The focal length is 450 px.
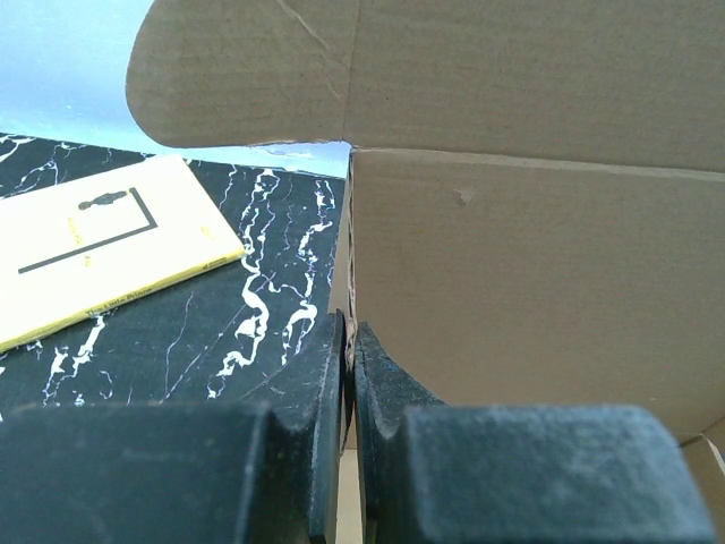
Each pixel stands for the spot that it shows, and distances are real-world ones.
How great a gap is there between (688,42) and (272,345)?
306mm

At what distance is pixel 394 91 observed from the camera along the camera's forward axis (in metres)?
0.11

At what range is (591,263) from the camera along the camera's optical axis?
6.31 inches

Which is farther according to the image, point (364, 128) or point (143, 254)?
point (143, 254)

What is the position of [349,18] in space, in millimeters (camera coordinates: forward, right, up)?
(97, -1, 56)

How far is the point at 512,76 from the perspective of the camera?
10.8cm

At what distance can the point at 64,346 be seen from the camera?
0.33 m

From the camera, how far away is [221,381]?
12.84 inches

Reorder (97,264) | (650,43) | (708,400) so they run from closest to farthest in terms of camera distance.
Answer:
(650,43)
(708,400)
(97,264)

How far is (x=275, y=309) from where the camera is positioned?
0.37 m

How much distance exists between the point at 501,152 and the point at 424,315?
78 millimetres

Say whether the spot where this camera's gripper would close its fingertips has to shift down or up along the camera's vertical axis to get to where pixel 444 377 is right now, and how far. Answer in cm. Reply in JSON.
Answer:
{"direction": "down", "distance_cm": 3.2}

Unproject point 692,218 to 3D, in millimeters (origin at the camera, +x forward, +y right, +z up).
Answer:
(144, 111, 19)

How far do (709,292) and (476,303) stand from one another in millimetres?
94

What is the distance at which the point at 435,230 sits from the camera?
0.480 feet

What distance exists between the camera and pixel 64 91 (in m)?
0.45

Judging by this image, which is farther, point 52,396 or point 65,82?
point 65,82

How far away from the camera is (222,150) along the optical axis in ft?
1.61

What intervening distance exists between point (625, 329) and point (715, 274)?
40mm

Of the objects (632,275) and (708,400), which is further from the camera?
(708,400)

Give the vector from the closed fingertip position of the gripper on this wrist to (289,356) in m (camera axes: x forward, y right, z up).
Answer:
(0.197, -0.049, -0.044)

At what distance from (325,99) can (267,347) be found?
268 millimetres

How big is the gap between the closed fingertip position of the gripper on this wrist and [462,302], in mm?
52

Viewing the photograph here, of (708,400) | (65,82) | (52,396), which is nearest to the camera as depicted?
(708,400)

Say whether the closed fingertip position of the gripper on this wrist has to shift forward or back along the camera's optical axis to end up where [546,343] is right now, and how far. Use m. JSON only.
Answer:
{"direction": "forward", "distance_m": 0.051}

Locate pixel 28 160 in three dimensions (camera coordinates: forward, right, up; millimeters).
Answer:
(439, -326, 115)

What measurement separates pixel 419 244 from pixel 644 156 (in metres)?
0.07
